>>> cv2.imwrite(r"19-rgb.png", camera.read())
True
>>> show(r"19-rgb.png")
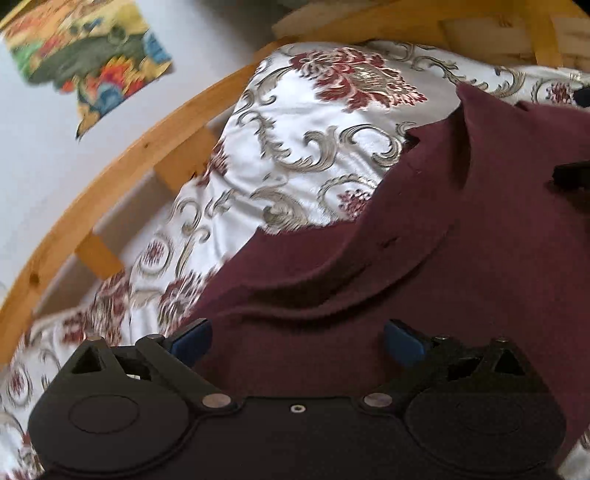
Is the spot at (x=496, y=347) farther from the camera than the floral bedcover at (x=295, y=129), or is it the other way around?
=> The floral bedcover at (x=295, y=129)
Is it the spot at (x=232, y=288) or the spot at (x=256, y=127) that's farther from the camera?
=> The spot at (x=256, y=127)
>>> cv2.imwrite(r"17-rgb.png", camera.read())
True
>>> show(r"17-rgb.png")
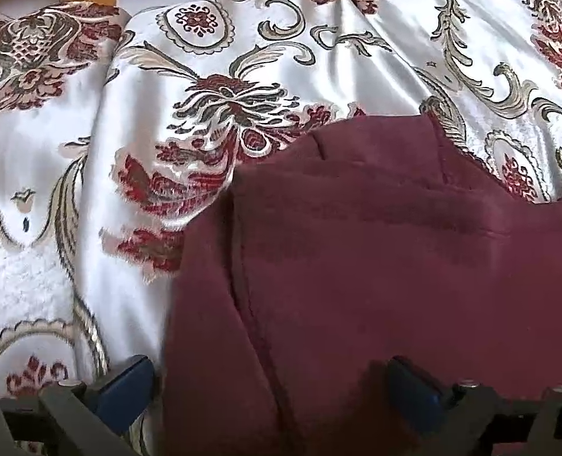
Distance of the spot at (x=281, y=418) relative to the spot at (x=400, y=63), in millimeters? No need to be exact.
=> About 256 mm
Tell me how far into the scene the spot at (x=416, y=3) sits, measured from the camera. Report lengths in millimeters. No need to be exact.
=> About 342 mm
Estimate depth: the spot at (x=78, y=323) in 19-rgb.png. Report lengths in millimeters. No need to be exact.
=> About 310 mm
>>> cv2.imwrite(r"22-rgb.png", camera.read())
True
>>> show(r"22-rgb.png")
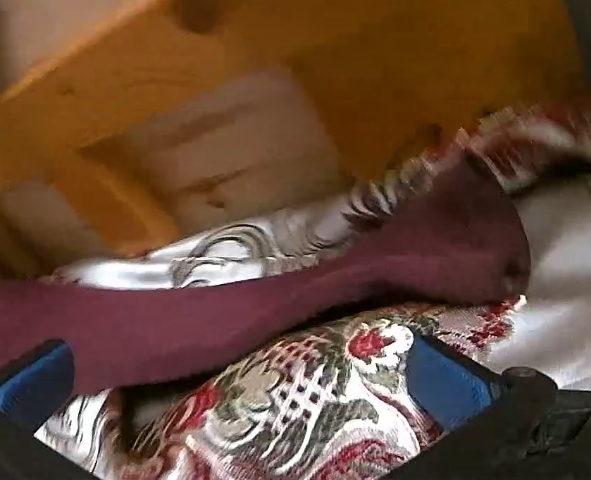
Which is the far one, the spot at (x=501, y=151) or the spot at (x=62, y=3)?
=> The spot at (x=62, y=3)
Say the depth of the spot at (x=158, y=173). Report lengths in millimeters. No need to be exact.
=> About 340 mm
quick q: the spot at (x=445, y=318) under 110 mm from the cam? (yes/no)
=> No
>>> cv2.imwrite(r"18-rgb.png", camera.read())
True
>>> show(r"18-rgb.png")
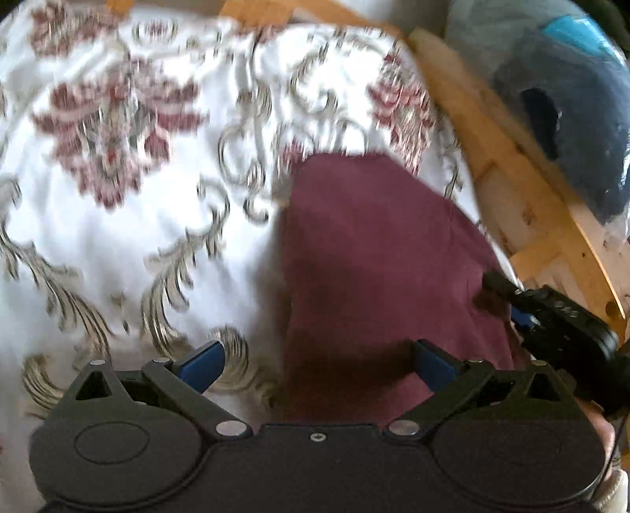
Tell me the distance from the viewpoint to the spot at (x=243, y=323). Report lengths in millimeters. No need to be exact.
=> About 200 mm
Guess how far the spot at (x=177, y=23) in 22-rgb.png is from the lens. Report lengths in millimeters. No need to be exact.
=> About 206 mm
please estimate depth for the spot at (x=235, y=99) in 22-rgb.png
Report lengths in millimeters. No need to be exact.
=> About 279 mm
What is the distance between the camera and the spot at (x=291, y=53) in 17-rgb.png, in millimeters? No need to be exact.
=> About 302 mm
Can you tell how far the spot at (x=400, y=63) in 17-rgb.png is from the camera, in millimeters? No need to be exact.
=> About 287 mm
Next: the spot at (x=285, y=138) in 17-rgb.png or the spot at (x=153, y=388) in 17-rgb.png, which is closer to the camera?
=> The spot at (x=153, y=388) in 17-rgb.png
